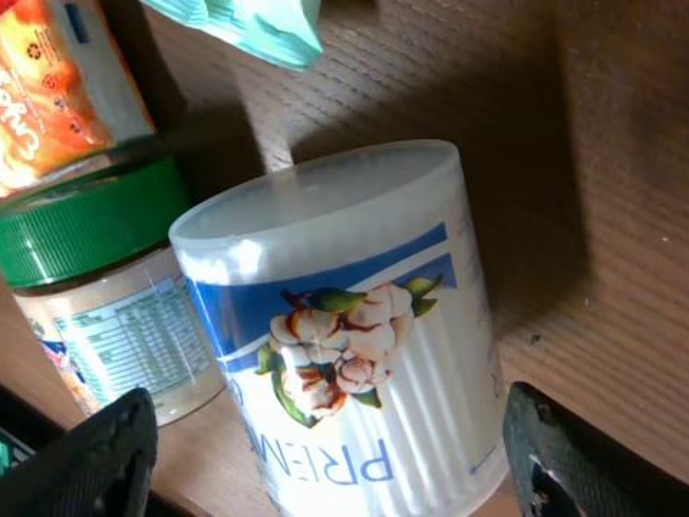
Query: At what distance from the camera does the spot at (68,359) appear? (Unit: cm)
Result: 14.6
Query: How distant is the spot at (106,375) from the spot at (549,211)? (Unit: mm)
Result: 147
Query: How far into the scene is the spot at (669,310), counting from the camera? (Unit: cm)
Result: 14.2
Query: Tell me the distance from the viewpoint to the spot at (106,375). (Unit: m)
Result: 0.146
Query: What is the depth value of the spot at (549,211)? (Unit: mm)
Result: 141
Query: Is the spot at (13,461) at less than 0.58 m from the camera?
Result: Yes.
